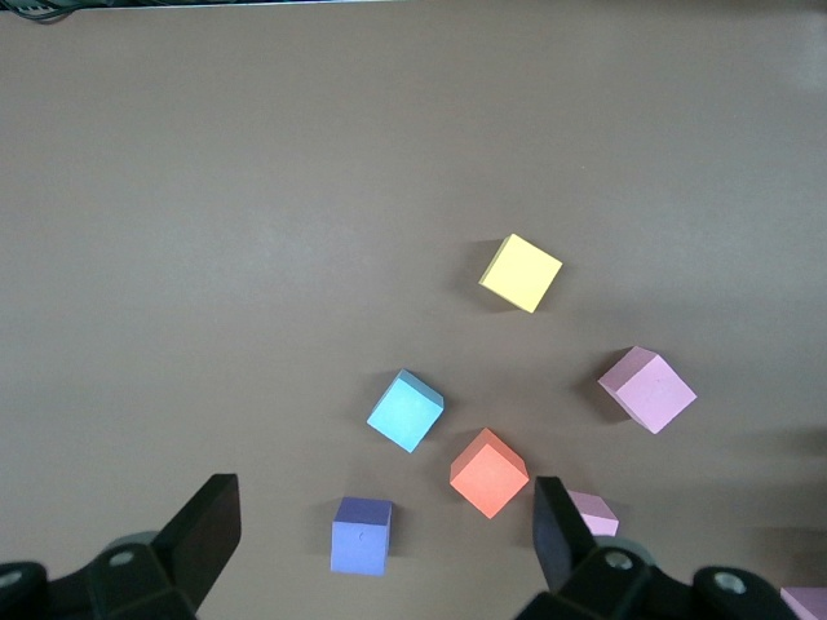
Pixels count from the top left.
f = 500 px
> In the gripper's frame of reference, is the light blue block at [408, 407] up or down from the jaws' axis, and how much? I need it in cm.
down: 6.9 cm
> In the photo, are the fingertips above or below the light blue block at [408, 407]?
below
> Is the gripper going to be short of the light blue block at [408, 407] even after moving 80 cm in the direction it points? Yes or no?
no
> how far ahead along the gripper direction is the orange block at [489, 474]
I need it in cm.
approximately 36.3 cm
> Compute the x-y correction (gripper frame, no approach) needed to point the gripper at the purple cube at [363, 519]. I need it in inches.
left: 2.0 in, down: 8.0 in
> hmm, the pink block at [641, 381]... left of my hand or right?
right
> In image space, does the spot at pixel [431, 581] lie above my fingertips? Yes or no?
no
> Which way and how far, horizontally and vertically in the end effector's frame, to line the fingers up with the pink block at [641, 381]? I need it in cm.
right: 24.4 cm, down: 3.8 cm
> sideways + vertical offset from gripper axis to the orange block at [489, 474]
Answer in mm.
right: 87 mm, down: 141 mm
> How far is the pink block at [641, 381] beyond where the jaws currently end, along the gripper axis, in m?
approximately 0.357 m
